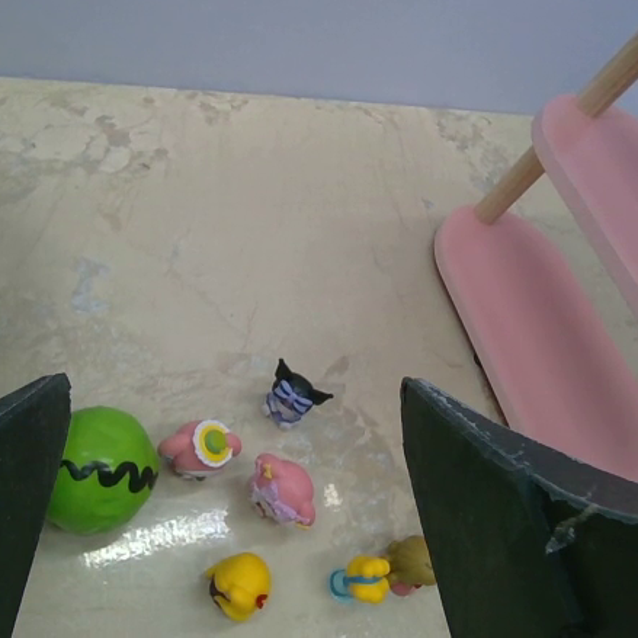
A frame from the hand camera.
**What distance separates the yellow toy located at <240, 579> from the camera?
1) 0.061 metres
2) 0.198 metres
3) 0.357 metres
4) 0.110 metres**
3

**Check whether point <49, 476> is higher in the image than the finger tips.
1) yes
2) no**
2

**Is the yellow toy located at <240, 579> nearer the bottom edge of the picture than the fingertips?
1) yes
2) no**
1

